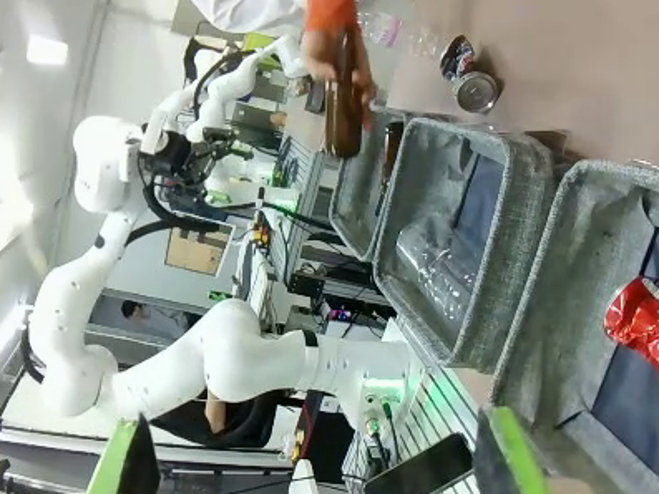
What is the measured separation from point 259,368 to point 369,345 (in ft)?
0.748

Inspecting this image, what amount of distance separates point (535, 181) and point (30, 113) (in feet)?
14.509

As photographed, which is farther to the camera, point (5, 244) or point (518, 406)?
point (5, 244)

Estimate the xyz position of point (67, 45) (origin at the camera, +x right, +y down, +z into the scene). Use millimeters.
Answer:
(-2198, -1731, 4559)

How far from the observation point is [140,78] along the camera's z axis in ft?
17.823

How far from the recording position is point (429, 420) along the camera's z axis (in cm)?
102.9

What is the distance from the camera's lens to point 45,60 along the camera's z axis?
4.150 metres

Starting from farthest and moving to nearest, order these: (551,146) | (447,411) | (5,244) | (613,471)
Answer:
(5,244) > (447,411) > (551,146) > (613,471)

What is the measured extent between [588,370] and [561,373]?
2.5 cm

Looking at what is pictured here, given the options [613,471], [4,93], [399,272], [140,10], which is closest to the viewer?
[613,471]

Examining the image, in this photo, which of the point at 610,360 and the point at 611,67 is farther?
the point at 611,67

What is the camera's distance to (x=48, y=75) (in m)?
4.275

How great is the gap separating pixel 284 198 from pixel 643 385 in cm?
198.7

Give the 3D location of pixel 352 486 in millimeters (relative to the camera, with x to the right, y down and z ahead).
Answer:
(55, 532, 1262)

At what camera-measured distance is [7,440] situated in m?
3.544

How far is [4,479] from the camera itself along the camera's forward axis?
2.201ft

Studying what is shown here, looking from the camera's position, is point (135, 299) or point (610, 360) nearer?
point (610, 360)

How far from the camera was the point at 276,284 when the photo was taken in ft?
9.334

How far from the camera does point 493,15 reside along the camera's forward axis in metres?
0.785

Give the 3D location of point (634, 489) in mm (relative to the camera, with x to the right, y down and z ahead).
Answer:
(226, 175, 375)

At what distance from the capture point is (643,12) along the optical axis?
1.571 feet

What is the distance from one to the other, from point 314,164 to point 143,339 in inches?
158.66

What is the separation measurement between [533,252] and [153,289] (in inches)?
218.59
